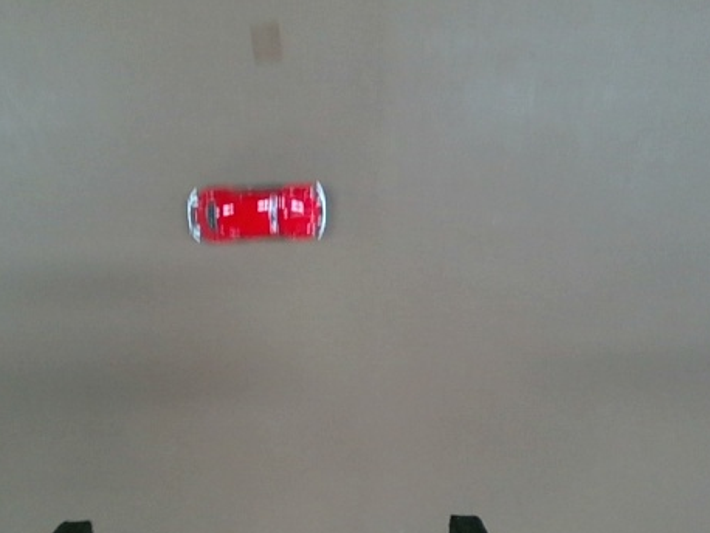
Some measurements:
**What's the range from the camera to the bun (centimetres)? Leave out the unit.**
not in this picture

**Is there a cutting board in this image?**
no

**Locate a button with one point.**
button not visible

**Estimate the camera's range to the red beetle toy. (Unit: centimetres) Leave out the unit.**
50.4

